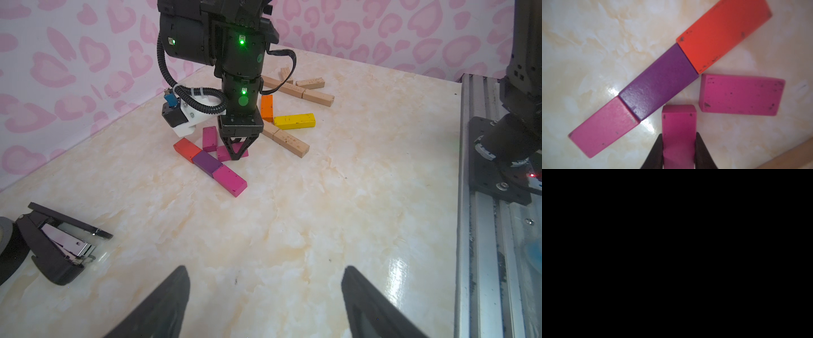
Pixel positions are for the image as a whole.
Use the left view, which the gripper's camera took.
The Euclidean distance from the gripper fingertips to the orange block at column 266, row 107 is 40.9 centimeters.
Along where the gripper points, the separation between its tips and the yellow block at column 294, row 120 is 35.9 centimeters.
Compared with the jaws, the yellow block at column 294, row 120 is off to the right.
